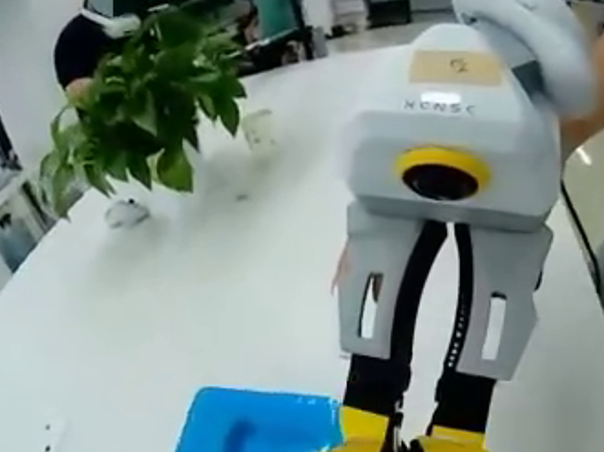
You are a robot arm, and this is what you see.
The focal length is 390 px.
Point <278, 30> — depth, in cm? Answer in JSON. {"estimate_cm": 163}
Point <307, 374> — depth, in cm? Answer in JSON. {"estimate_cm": 33}
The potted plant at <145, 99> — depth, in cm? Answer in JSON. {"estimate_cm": 49}
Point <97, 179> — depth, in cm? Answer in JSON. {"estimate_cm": 60}
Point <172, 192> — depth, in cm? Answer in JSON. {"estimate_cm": 79}
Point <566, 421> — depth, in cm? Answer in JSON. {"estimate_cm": 21}
